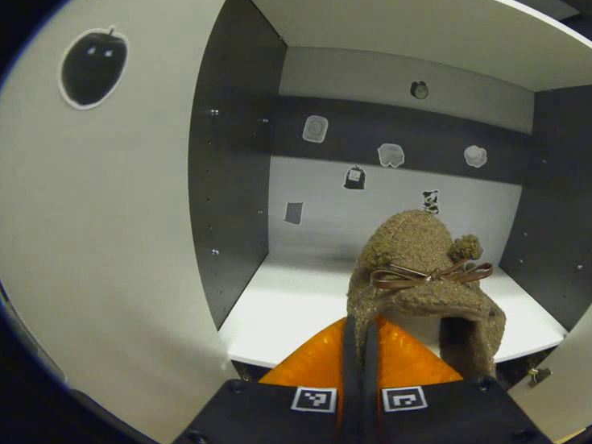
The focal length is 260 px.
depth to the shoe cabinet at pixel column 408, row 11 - 168 millimeters
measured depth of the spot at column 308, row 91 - 368 millimeters
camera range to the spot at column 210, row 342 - 236 millimeters
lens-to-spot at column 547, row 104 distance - 239 millimeters
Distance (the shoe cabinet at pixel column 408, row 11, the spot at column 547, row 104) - 333 millimeters
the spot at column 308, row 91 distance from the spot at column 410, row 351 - 412 millimeters
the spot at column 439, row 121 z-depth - 344 millimeters
